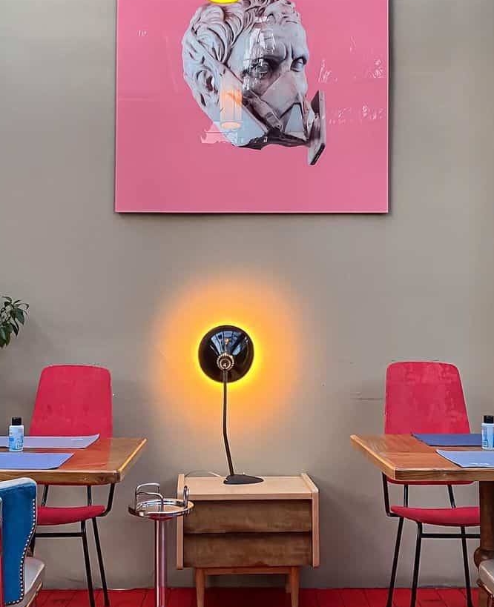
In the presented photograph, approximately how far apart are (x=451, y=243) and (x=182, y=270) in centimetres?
141

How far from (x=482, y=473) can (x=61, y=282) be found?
2502 mm

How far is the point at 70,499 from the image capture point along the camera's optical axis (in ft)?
13.9

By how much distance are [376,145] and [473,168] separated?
53 centimetres

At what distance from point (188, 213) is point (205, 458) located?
127 centimetres

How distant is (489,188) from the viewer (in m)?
4.41

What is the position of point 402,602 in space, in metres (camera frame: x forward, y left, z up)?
(4.11, -0.74, -1.43)

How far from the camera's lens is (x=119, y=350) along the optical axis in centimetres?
436

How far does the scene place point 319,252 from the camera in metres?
4.39

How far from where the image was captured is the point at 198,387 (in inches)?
172

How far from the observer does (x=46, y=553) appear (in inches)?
168

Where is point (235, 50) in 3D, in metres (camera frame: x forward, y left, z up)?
(4.35, 0.06, 1.33)

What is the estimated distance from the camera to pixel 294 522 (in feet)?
12.6

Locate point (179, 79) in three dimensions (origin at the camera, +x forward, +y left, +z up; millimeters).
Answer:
(4338, 355, 1173)

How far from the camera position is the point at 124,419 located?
14.2 ft

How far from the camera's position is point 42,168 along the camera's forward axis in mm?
4378

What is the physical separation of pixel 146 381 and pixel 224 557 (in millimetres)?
991

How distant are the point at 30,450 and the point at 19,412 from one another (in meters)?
1.35
